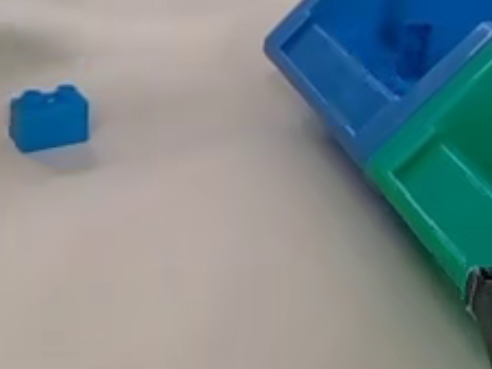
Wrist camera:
How far should the jaws open to grab the blue block seen at [46, 120] (centimeters)? Just the number. Answer: 2.3
From the image, estimate how long the blue block seen at [46, 120] really is. Use centimeters. Just the number. Answer: 3.3
